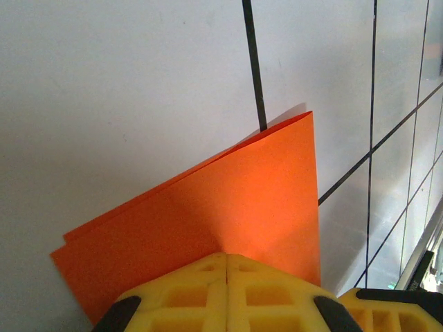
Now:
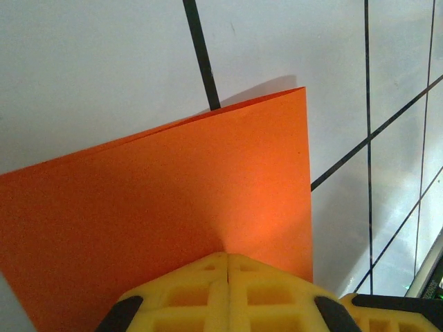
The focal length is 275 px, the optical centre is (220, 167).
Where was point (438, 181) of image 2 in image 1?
[422, 190]
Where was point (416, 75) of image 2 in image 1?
[408, 96]
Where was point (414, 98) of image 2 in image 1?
[405, 117]
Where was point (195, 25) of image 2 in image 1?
[254, 63]
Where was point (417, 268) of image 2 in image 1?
[402, 270]
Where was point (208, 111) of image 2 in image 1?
[256, 133]
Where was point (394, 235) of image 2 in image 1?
[385, 238]
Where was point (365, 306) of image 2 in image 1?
[368, 299]
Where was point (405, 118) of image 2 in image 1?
[399, 134]
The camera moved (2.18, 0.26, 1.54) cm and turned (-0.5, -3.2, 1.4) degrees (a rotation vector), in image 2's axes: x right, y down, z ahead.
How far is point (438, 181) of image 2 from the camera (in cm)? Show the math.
In image 1: (422, 190)
Lens distortion: small
Corrected for the turn = (422, 190) rotated by (0.5, 3.2, -1.4) degrees = (447, 183)
Parallax in x = 447 - 438 = 9 px, too small to triangulate
Estimated depth ≈ 28.0 cm
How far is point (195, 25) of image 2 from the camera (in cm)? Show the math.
In image 1: (254, 63)
Lens distortion: small
Corrected for the turn = (254, 63) rotated by (0.5, 3.2, -1.4) degrees = (267, 58)
Parallax in x = 267 - 195 = 72 px
Pixels from centre = 267 - 220 = 47 px
Depth = (focal length · move right - pixels from centre · move ahead) / parallax = (275 · 2.18 - 47 · 1.54) / 72 = (599.5 - 72.38) / 72 = 527.12 / 72 = 7.3 cm
